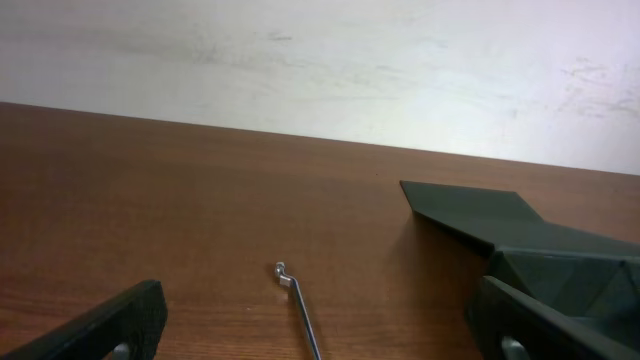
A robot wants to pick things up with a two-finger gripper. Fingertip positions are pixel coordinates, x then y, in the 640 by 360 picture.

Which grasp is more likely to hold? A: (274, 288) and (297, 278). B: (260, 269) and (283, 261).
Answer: A

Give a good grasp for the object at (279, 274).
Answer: [[265, 288], [304, 277]]

